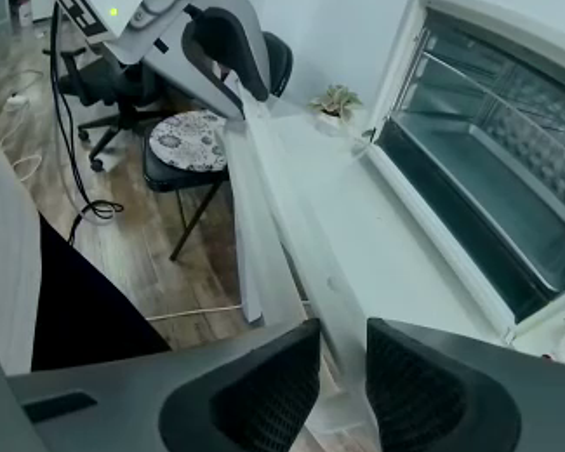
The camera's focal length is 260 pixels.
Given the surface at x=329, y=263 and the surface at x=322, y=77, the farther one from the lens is the surface at x=322, y=77.
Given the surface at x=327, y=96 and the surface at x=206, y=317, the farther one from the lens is the surface at x=206, y=317.
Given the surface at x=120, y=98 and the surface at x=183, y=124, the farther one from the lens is the surface at x=120, y=98.
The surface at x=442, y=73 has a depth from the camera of 0.291 m.
